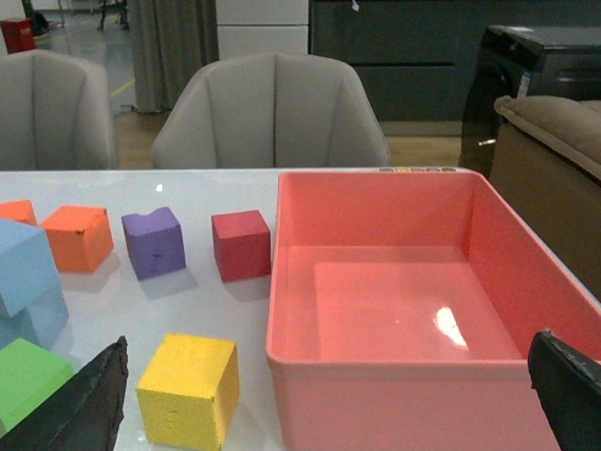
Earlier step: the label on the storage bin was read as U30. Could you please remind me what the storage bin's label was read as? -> The storage bin's label was read as U30.
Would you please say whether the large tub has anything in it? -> The large tub is empty.
How far from the camera would you say the point at 67,129 is in centimetres? -> 99.9 cm
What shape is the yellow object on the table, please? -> Roughly a cube
Checking: how far is the yellow cube near 188,391 from the pink tub near 415,394 in centimetres? -> 15.8 cm
I'm checking: the pink tub near 415,394 further than 13 cm from the camera? Reply YES or NO. -> YES
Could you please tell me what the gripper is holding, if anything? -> Nothing
Is the point at 270,85 nearer the camera than the point at 419,390, or is it the reverse? -> the point at 419,390
